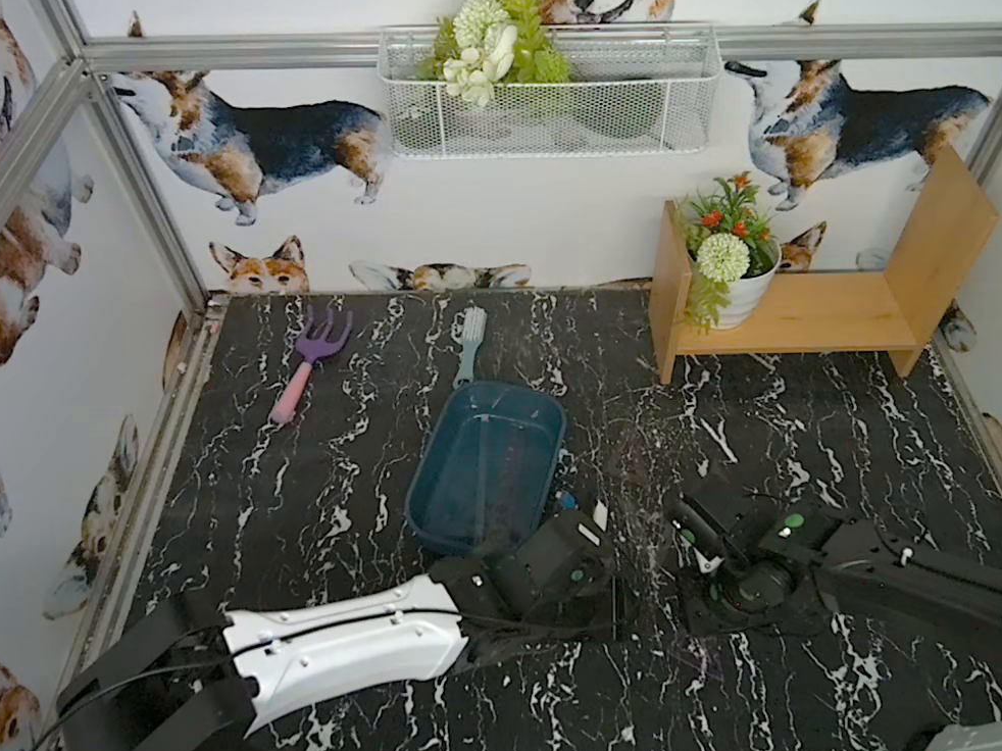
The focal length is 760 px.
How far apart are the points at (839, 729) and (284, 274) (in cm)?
100.8
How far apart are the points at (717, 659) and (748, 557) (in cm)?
28.3
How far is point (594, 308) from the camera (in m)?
1.227
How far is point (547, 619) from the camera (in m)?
0.671
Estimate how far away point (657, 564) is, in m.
0.938
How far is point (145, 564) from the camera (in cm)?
94.9
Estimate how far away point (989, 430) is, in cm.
112.4
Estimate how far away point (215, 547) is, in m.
0.962
